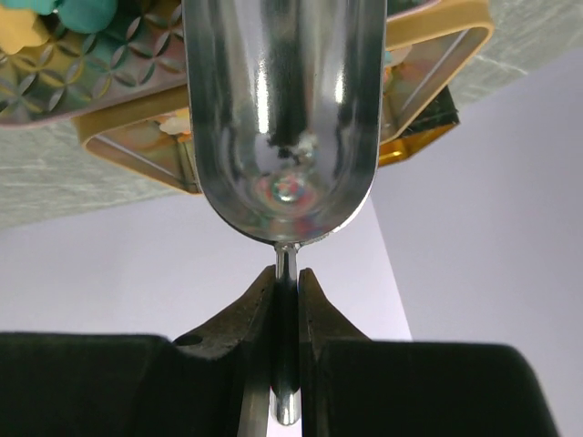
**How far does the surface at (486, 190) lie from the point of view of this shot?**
55 cm

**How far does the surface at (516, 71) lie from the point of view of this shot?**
44 cm

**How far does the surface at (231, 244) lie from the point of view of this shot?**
63 cm

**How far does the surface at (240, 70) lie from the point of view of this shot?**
11 cm

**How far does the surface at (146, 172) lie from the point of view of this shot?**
22 cm

